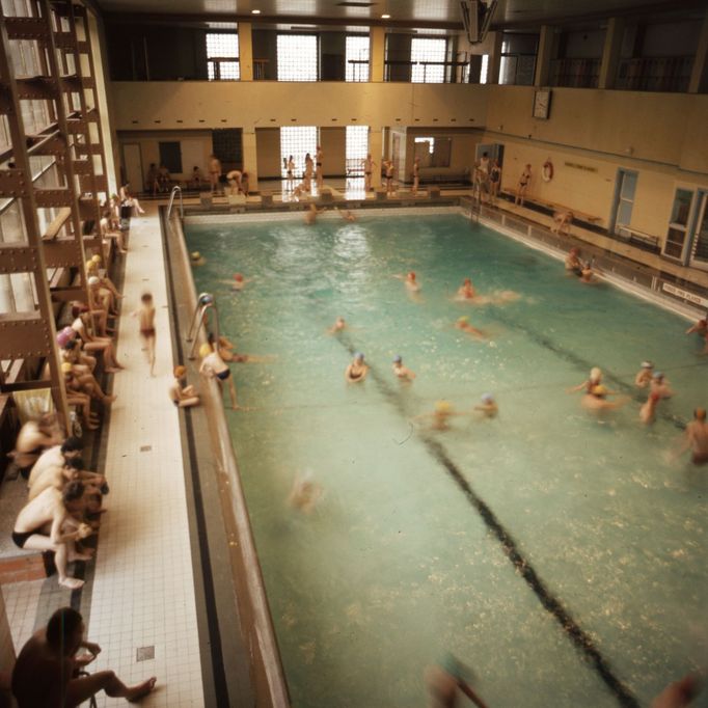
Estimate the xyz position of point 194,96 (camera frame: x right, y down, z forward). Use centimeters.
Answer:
(-479, -775, 1883)

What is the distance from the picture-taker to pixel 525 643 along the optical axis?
489cm

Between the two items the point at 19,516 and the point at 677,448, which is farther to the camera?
the point at 677,448

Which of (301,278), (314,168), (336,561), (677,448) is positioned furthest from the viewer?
(314,168)

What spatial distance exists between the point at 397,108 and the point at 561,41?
5913 mm

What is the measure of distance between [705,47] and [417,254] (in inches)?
292

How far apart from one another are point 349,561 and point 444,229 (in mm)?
13500

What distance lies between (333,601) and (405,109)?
1856 centimetres

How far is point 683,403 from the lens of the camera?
8.51 meters

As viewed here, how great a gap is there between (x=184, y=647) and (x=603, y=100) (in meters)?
16.7

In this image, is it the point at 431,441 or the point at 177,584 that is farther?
the point at 431,441

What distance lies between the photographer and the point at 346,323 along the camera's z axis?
1121cm

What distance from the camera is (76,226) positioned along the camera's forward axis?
744cm

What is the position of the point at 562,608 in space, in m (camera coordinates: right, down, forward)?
(1.73, 2.12, 5.21)

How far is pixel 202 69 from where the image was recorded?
21391mm

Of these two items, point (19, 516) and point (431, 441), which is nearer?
point (19, 516)

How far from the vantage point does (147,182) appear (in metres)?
20.1

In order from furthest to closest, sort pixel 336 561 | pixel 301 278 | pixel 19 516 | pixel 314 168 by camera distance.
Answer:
pixel 314 168, pixel 301 278, pixel 336 561, pixel 19 516

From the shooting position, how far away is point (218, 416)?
6.14 metres

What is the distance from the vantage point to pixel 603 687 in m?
4.55

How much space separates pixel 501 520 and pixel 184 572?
127 inches

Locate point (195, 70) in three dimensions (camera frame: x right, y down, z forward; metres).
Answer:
(-5.39, -9.67, 21.34)

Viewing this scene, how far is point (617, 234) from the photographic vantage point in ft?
53.7
